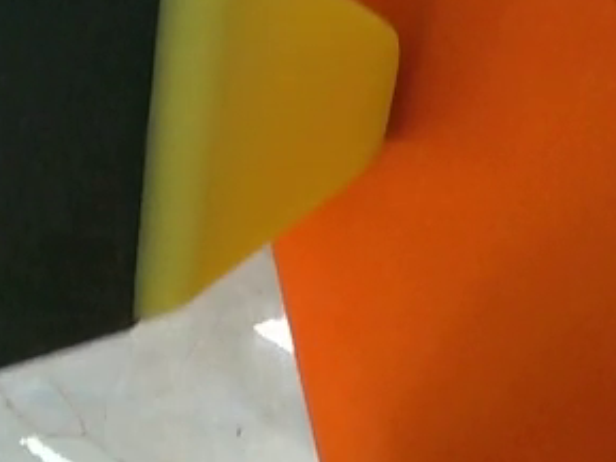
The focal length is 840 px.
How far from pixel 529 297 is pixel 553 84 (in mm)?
23

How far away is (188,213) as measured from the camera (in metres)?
0.071

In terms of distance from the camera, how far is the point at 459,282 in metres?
0.098

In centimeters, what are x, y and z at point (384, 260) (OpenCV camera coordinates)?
(0.9, 0.4, 10.3)

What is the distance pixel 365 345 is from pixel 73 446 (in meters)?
0.060

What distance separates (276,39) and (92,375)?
0.078 m

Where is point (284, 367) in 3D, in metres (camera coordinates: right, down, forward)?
(-0.003, 0.019, 0.114)

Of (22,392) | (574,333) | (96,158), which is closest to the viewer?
(96,158)

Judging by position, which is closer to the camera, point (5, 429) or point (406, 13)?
point (406, 13)

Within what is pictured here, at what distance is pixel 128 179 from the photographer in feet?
0.223

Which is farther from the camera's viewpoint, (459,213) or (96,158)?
(459,213)

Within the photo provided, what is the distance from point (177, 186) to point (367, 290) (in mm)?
41

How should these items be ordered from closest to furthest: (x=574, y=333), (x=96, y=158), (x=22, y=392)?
(x=96, y=158) → (x=574, y=333) → (x=22, y=392)

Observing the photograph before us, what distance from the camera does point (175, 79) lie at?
0.066 meters

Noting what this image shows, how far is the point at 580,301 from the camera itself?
92mm

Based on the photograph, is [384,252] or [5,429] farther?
[5,429]

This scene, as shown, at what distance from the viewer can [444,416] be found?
0.101 metres

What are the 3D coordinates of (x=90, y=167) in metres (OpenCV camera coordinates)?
(-0.017, -0.005, 0.065)

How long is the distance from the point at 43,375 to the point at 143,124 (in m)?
0.084

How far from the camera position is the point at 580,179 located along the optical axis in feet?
0.298

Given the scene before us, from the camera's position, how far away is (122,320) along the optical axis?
0.238ft

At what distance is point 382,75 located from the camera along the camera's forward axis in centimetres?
9.4
